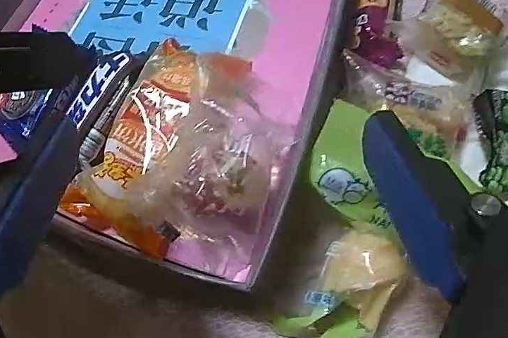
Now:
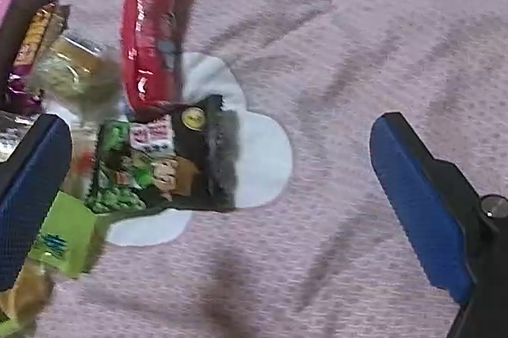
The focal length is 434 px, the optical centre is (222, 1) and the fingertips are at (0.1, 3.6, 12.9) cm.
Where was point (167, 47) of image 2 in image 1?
out of view
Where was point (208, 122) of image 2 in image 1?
out of view
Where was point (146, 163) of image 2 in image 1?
out of view
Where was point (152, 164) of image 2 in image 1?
out of view
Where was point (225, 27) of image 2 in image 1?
out of view
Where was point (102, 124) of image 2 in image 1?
[482, 93]
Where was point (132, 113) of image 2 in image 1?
out of view
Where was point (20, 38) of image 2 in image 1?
out of view
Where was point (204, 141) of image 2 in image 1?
out of view
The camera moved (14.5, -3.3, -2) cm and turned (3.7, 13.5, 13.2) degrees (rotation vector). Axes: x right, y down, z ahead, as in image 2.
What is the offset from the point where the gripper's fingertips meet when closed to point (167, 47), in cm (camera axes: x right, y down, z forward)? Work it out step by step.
In image 1: out of view, so can't triangulate
Depth: about 21.0 cm
Right of the camera = (x - centre x) * depth / focal length = (167 - 222) * 21.0 / 434 = -2.7 cm
Down from the camera = (y - centre y) * depth / focal length = (47 - 1) * 21.0 / 434 = 2.2 cm
Offset = (right, down, depth) - fingertips = (-2.7, 2.2, 21.0) - (0.1, 3.6, 12.9) = (-2.8, -1.4, 8.1) cm
Between the fingers? no
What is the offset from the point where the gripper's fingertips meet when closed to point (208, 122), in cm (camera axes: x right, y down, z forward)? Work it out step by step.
In image 1: out of view, so can't triangulate
Depth: about 18.3 cm
Right of the camera: about -0.6 cm
Down from the camera: about 5.3 cm
Offset = (right, down, depth) - fingertips = (-0.6, 5.3, 18.3) - (0.1, 3.6, 12.9) = (-0.7, 1.7, 5.4) cm
Between the fingers? no
